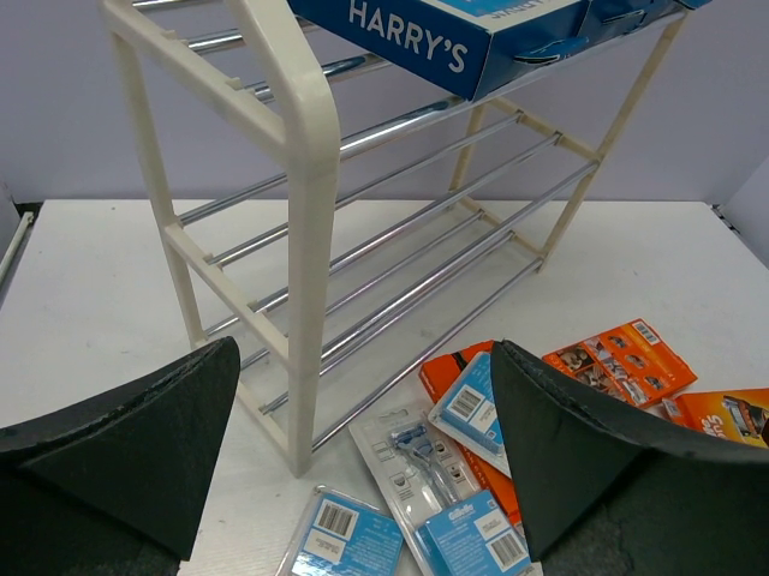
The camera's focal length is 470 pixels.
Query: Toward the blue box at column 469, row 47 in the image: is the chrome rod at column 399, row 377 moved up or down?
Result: up
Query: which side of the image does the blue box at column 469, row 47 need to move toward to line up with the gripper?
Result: left
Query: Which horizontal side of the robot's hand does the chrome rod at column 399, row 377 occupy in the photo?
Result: right
